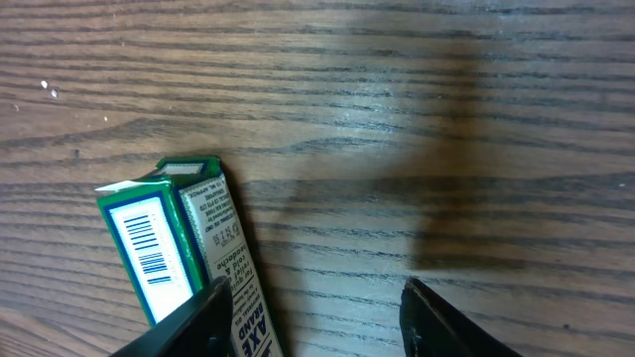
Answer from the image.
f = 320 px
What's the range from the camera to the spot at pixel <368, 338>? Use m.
0.118 m
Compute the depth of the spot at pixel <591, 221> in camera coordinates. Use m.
0.086 m
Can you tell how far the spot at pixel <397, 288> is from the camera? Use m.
0.109 m
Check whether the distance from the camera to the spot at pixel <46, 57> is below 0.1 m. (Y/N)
N
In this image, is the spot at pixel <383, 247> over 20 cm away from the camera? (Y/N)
N
